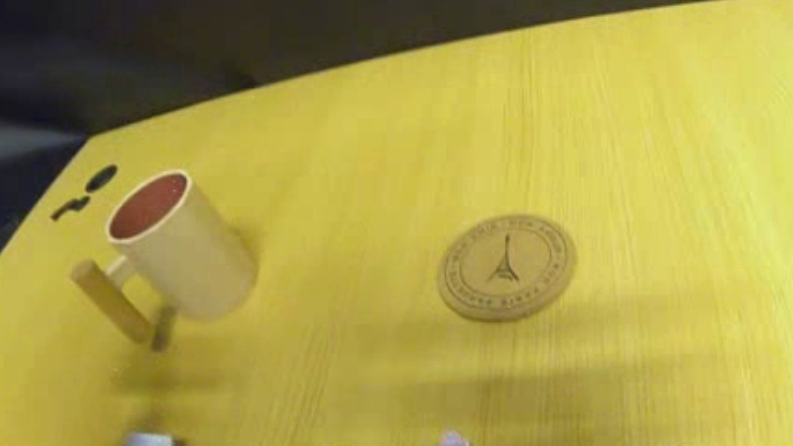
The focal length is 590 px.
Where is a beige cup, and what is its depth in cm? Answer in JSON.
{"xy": [168, 231], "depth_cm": 35.4}
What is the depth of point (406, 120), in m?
0.56
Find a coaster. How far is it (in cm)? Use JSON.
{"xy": [504, 271], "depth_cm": 38.3}
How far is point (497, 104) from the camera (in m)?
0.54
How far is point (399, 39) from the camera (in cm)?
62.2
